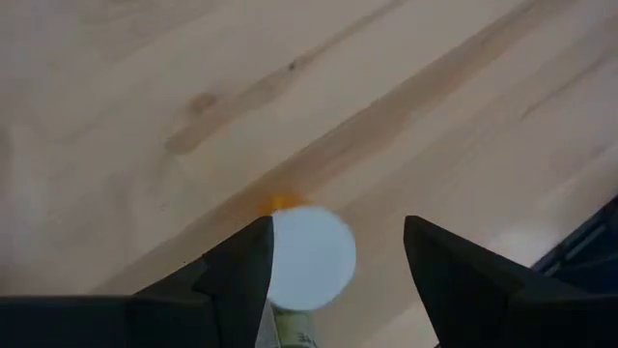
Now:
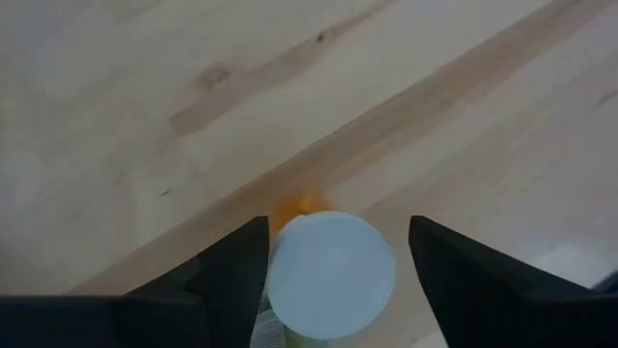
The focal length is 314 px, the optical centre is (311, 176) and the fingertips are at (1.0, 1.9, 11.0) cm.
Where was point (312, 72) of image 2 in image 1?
[287, 96]
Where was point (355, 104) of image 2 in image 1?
[327, 120]
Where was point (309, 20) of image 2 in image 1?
[282, 52]
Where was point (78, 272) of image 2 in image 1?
[86, 280]
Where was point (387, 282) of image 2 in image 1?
[350, 263]
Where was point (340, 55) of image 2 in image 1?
[310, 80]
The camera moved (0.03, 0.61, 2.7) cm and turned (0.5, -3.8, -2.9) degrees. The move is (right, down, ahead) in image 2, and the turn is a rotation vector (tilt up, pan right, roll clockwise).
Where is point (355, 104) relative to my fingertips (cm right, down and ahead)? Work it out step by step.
Same point in image 1: (327, 120)
Lens distortion: small
Corrected for the turn = (327, 120) rotated by (-0.5, 3.8, 2.9) degrees = (351, 124)
Shift in y = 124 - 104 = 20 px
Pixels from centre = 124 - 176 = -52 px
Depth = (focal length · move down - pixels from centre · move ahead) / shift = (314 · 0.61 - (-52) · 2.7) / 20 = (191.54 - (-140.4)) / 20 = 331.94 / 20 = 16.6 cm
Right of the camera = (x - centre x) · depth / focal length = (355 - 311) · 16.6 / 314 = 2.3 cm
Down from the camera = (y - centre y) · depth / focal length = (104 - 176) · 16.6 / 314 = -3.8 cm
From the fingertips = (right, down, depth) - fingertips = (2.3, -3.8, 16.6) - (1.0, 1.9, 11.0) = (1.3, -5.7, 5.6) cm
Would closing now pinch that exact spot? no
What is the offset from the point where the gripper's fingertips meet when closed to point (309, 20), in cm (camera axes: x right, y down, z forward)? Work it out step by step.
Same point in image 1: (282, 52)
Lens distortion: small
Corrected for the turn = (282, 52) rotated by (-0.5, 3.8, 2.9) degrees = (309, 55)
Shift in y = 55 - 20 = 35 px
Pixels from centre = 55 - 176 = -121 px
Depth = (focal length · move down - pixels from centre · move ahead) / shift = (314 · 0.61 - (-121) · 2.7) / 35 = (191.54 - (-326.7)) / 35 = 518.24 / 35 = 14.8 cm
Right of the camera = (x - centre x) · depth / focal length = (309 - 311) · 14.8 / 314 = -0.1 cm
Down from the camera = (y - centre y) · depth / focal length = (20 - 176) · 14.8 / 314 = -7.4 cm
From the fingertips = (right, down, depth) - fingertips = (-0.1, -7.4, 14.8) - (1.0, 1.9, 11.0) = (-1.1, -9.3, 3.8) cm
Would closing now pinch that exact spot? no
